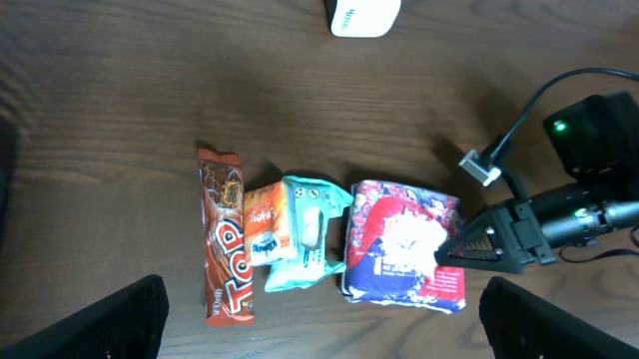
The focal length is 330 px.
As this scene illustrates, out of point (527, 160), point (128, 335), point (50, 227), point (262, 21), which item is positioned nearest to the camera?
point (128, 335)

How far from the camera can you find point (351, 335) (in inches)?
13.93

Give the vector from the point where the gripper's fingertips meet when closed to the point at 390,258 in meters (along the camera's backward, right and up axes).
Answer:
(-0.224, 0.068, -0.044)

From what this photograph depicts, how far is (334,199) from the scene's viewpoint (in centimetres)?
35.3

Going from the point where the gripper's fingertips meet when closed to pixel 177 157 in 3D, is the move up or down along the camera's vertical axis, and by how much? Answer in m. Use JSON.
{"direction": "up", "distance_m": 0.059}

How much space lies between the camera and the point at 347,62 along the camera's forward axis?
44.4 cm

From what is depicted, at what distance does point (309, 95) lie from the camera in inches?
16.29

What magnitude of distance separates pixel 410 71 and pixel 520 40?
24.7 centimetres

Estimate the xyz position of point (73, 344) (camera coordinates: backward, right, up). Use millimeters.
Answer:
(-64, -49, -33)

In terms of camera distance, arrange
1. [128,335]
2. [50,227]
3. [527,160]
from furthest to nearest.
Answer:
[527,160]
[50,227]
[128,335]

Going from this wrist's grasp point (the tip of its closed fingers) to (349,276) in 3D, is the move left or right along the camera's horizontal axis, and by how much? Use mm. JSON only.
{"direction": "right", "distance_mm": 28}

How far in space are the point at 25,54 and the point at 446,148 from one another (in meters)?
0.505

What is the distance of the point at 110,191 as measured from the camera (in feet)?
1.066

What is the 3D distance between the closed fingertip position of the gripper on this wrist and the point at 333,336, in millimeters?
287

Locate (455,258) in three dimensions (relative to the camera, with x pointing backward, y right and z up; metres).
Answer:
(-0.323, 0.133, -0.079)

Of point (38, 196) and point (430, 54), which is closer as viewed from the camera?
point (38, 196)

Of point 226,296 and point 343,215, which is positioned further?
point 343,215

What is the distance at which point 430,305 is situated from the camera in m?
0.339

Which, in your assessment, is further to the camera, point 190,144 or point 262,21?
point 262,21

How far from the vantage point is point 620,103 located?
0.285 meters

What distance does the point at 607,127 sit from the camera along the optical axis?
284 millimetres

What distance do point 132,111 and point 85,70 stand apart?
0.066m

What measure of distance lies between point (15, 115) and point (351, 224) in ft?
1.159

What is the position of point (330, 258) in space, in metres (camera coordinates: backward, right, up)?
(-0.368, 0.010, -0.089)

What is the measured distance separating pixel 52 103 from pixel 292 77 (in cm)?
25.9

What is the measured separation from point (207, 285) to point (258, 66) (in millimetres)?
263

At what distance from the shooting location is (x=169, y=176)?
34.4 cm
